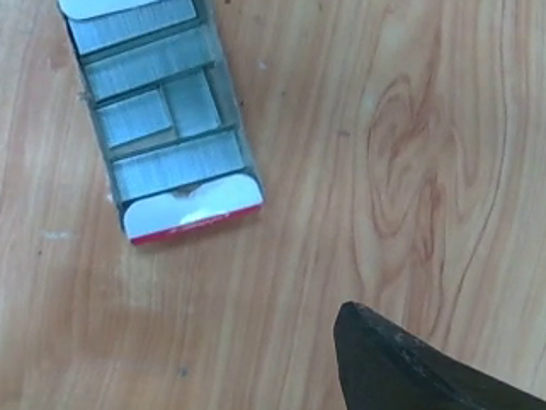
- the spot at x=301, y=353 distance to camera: 194 mm.
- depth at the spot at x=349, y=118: 197 mm.
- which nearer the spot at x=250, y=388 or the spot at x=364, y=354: The spot at x=364, y=354.
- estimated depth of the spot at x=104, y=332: 183 mm.
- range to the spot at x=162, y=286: 186 mm.
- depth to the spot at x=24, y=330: 179 mm.
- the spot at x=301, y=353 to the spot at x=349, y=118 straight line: 69 mm.
